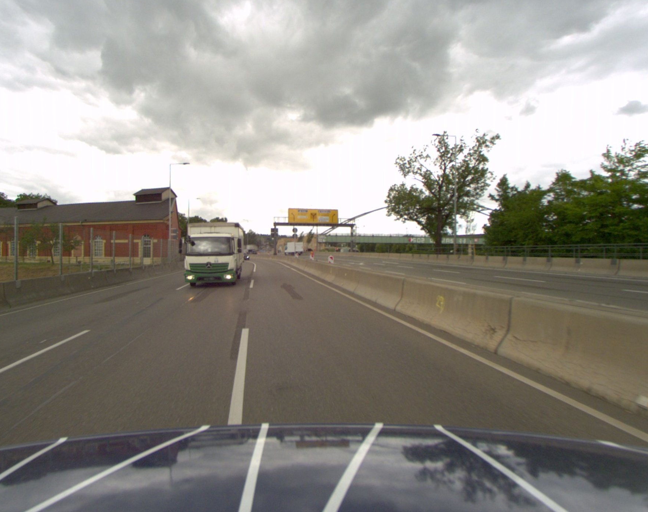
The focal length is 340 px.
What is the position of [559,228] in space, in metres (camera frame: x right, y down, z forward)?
(15.75, -1.89, 26.54)

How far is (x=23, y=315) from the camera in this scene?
27.9ft

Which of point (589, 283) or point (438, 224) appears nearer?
point (589, 283)

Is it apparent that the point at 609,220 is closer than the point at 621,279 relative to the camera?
No

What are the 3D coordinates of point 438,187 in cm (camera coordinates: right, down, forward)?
(1395, -877, 4652)

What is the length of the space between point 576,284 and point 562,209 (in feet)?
34.2

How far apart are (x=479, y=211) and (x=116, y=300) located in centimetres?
4466

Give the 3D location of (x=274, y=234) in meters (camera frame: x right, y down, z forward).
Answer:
(-9.19, -3.75, 58.00)

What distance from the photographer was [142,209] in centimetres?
3734

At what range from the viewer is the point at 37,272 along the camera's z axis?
2600cm

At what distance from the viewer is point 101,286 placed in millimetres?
14817

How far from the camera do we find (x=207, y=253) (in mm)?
14453

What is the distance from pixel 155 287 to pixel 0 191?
283 feet

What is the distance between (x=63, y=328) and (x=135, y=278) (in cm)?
1369

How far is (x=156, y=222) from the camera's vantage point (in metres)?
33.7

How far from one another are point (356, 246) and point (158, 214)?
36.9 metres

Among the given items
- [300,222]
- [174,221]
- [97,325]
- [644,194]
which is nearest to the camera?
[97,325]

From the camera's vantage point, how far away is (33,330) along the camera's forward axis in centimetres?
674

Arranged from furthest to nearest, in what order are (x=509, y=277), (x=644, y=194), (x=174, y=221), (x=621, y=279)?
(x=174, y=221) → (x=644, y=194) → (x=509, y=277) → (x=621, y=279)

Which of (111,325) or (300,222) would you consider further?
(300,222)

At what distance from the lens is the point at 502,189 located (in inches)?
1230

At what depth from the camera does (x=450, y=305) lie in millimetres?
6595

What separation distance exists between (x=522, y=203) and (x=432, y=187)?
1697 centimetres
